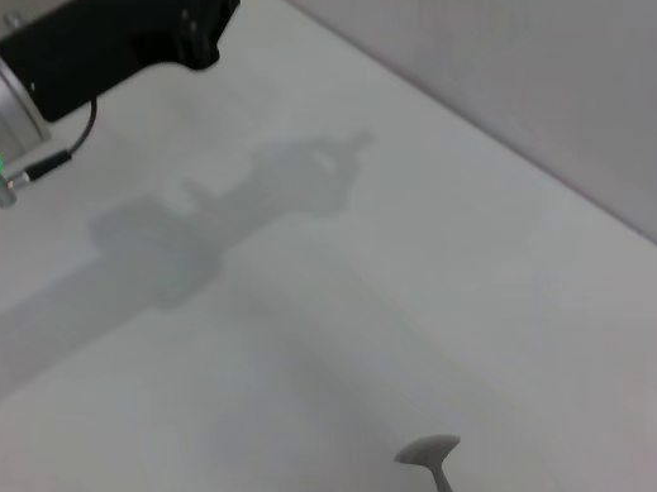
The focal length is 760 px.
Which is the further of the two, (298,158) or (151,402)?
(298,158)

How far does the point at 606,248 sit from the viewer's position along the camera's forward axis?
1.627 feet

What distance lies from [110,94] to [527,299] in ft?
1.19

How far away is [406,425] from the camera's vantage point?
421 mm

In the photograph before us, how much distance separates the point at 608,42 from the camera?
42.2 cm

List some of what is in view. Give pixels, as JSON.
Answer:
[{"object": "spoon", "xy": [443, 486]}]

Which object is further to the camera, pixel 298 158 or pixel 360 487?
pixel 298 158

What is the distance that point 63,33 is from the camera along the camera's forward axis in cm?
33.8

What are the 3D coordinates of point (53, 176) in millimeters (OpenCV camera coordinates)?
(-200, -51, 556)

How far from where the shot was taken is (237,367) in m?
0.45

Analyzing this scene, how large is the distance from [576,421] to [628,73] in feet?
0.62

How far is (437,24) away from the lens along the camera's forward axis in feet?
1.74

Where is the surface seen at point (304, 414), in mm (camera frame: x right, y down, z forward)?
(-13, 94, 427)

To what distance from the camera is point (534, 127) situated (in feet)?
1.68

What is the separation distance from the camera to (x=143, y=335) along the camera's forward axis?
18.24 inches

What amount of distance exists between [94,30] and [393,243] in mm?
239

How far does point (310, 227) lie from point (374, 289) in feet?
0.22
